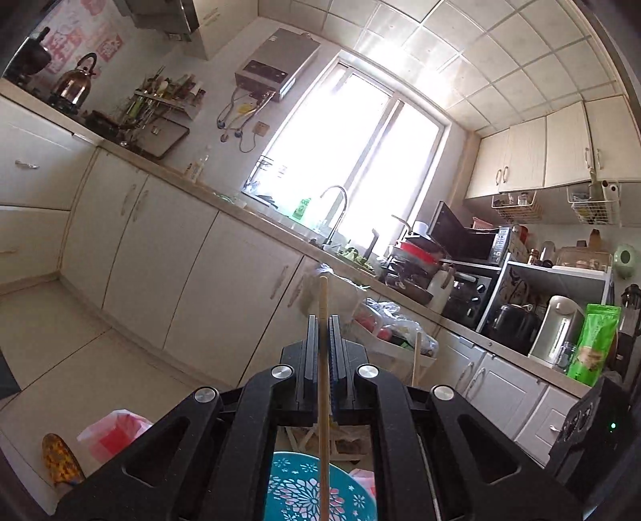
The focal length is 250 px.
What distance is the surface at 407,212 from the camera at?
169.4cm

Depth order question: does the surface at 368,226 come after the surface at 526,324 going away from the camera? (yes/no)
yes

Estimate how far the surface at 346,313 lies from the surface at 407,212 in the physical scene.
115.3cm

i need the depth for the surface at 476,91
118.0cm

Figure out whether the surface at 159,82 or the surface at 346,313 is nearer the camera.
the surface at 346,313

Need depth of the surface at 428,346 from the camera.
80.4cm

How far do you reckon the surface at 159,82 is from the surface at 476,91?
217.9cm

